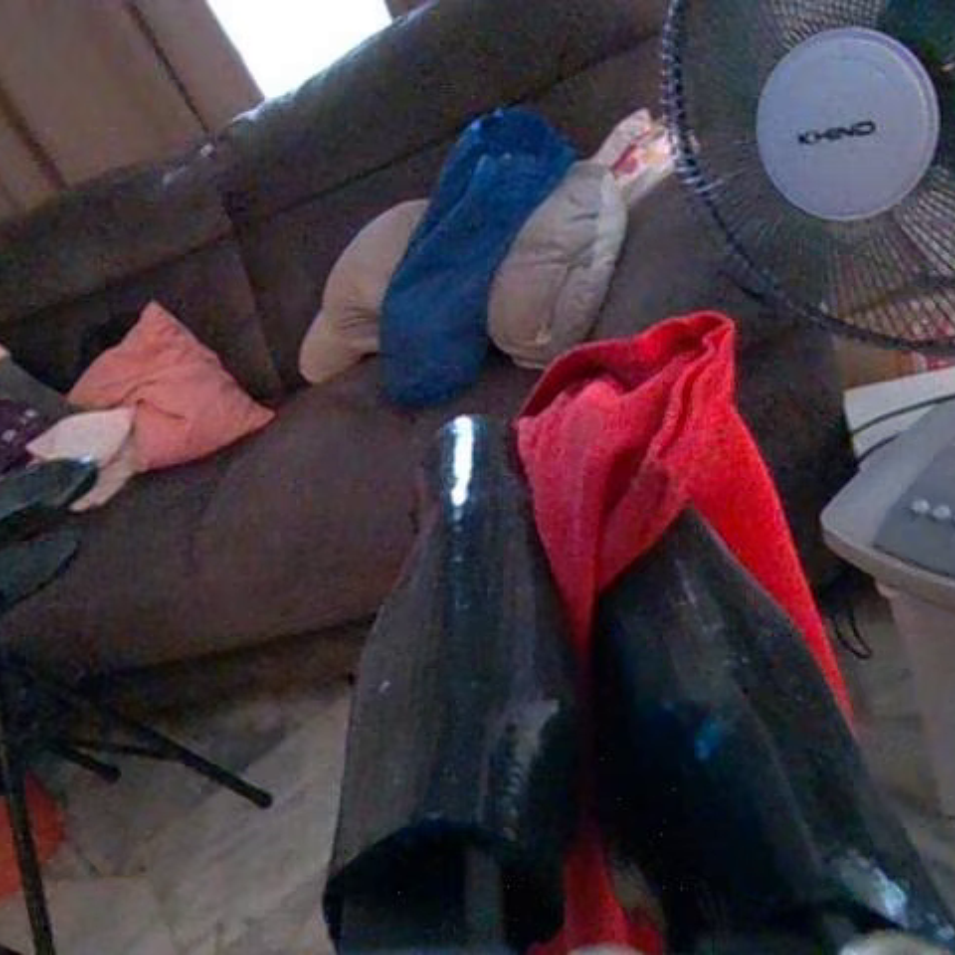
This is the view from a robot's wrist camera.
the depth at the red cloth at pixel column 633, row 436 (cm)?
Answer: Approx. 6.9 cm.
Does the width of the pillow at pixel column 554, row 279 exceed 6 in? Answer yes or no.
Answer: No.
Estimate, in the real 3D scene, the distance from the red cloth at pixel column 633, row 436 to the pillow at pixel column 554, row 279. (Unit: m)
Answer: Approx. 0.902 m.
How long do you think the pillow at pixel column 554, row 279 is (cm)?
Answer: Approx. 24.8 cm.
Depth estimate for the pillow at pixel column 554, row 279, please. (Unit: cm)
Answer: Approx. 94.1 cm.
